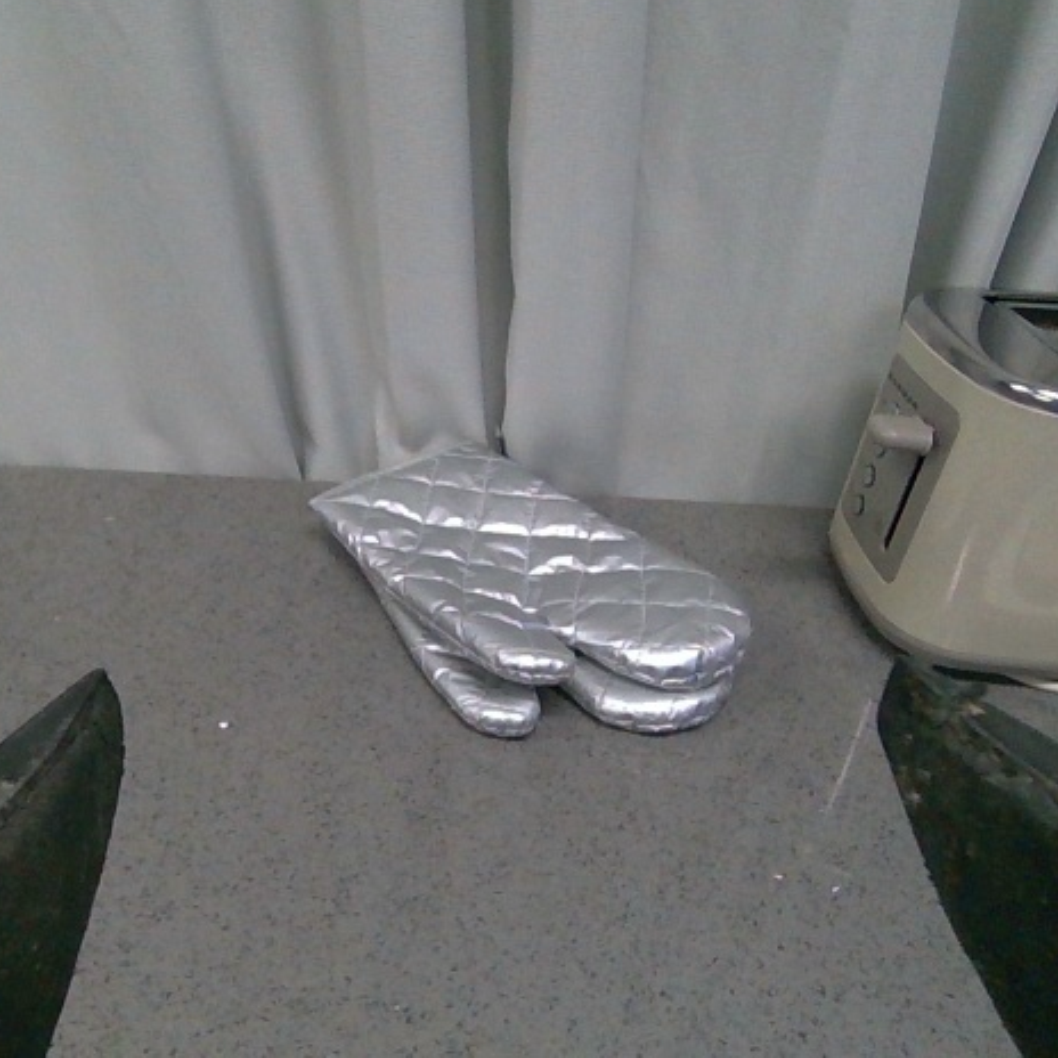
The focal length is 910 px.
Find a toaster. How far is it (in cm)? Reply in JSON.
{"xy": [983, 511], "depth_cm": 47.7}
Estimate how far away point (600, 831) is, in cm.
43.5
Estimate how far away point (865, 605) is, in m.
0.561
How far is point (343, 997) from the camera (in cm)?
36.2
